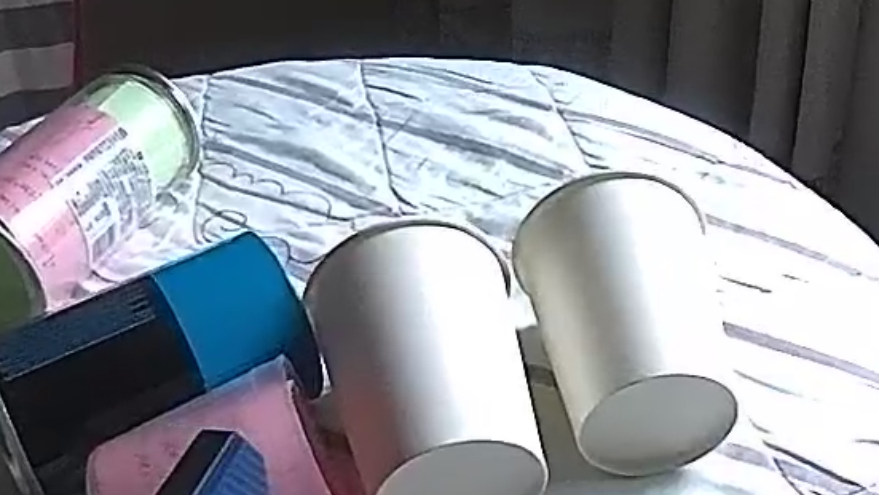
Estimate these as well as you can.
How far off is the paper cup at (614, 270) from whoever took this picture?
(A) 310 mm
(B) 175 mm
A
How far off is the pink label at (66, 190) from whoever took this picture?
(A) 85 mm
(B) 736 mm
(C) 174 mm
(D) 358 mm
D
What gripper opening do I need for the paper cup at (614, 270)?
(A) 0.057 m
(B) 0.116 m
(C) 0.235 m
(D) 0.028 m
A
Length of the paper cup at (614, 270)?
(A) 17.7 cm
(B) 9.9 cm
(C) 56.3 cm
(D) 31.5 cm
B
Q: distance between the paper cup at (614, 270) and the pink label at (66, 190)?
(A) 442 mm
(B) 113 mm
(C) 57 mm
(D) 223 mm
D
